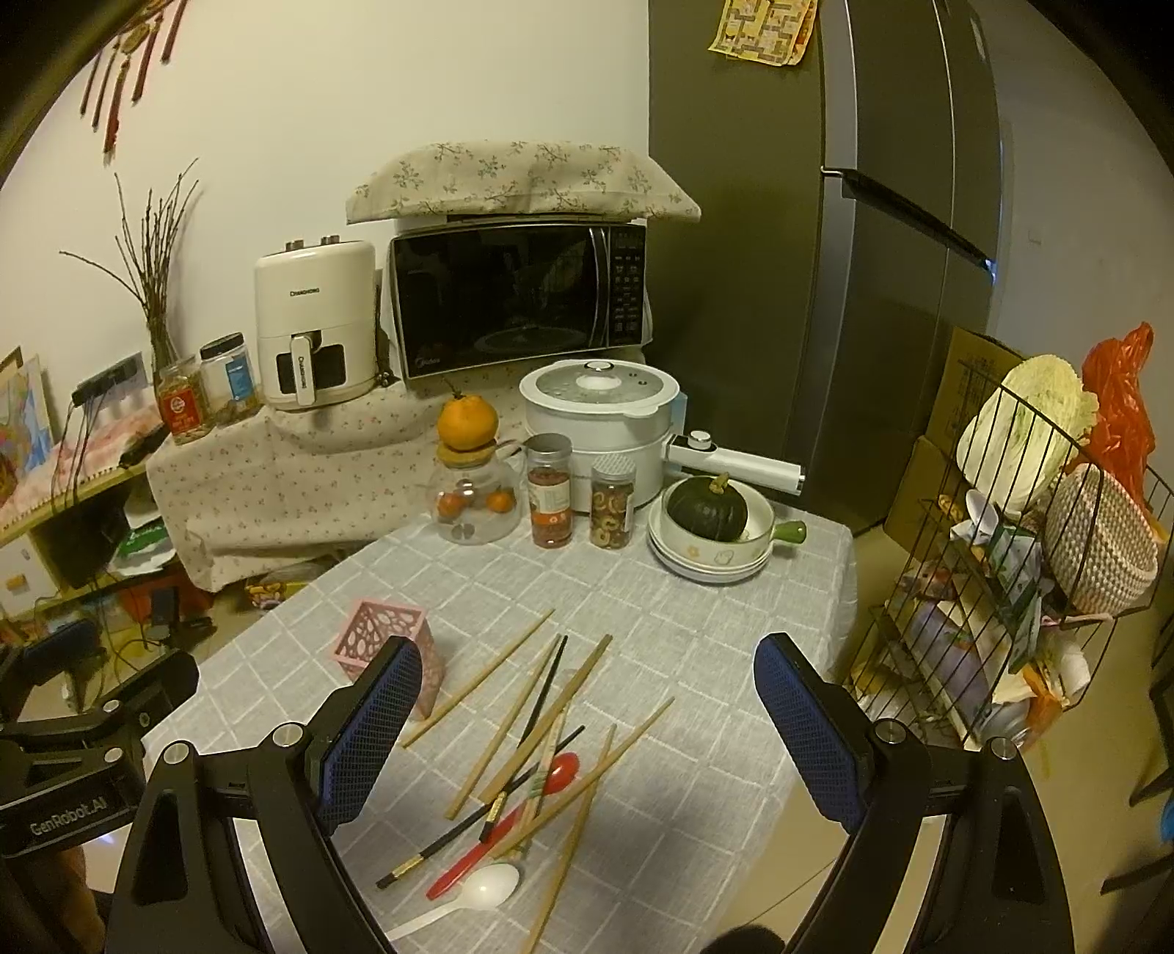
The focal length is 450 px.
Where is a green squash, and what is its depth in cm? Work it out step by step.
Pixel: (703, 505)
Edges: (666, 508), (746, 508)
Apparent size = 746 - 666 = 80 px
True size ≈ 9.8 cm
Depth = focal length · true size / apparent size = 450 · 9.8 / 80 = 55.1 cm
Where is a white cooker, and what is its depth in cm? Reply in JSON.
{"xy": [609, 405], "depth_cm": 56.4}
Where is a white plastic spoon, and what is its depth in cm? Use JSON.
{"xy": [491, 886], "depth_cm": 25.3}
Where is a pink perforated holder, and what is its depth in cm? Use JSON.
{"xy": [373, 621], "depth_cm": 39.6}
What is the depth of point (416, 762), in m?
0.352
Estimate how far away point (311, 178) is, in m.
0.608
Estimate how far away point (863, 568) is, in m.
0.931
